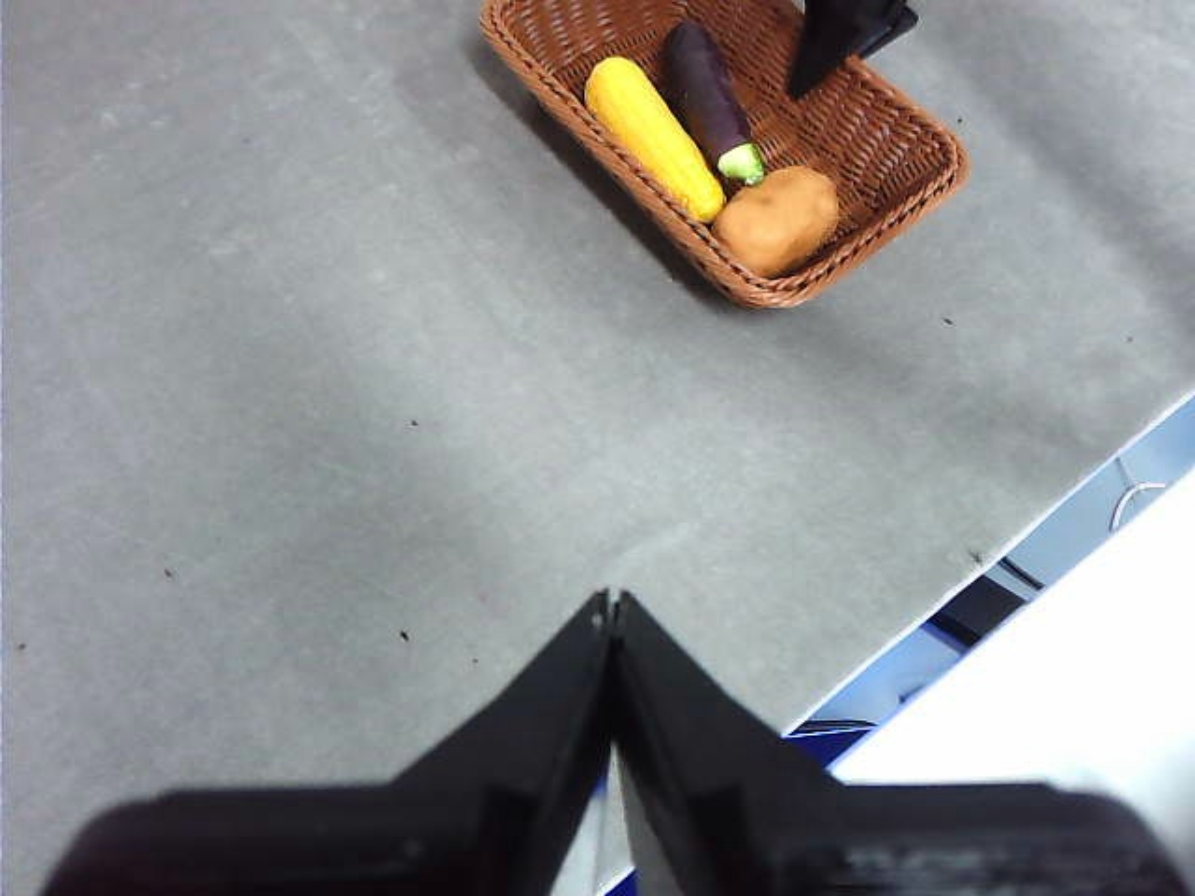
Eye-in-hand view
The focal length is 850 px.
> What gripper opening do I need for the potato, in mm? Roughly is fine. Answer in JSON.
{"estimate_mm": 53}
